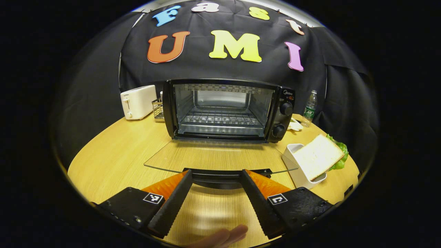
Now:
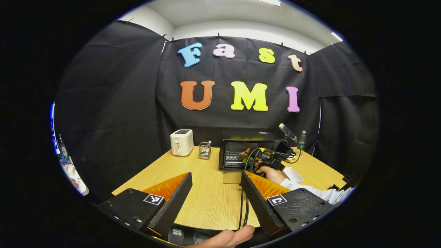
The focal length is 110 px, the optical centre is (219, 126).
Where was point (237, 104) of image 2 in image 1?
[219, 52]
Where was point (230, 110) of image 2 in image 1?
[208, 58]
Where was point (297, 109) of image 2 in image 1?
[301, 68]
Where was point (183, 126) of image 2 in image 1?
[147, 83]
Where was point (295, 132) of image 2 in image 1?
[298, 95]
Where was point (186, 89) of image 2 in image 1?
[154, 43]
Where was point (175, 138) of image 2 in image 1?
[124, 95]
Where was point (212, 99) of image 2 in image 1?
[184, 47]
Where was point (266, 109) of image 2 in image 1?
[258, 59]
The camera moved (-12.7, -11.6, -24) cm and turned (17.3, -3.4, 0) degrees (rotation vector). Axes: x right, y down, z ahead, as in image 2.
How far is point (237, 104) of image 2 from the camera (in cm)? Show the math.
Match in image 1: (219, 52)
Lens distortion: too large to triangulate
Estimated depth ≈ 89.4 cm
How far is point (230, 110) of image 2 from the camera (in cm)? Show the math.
Match in image 1: (208, 58)
Lens distortion: too large to triangulate
Estimated depth ≈ 89.6 cm
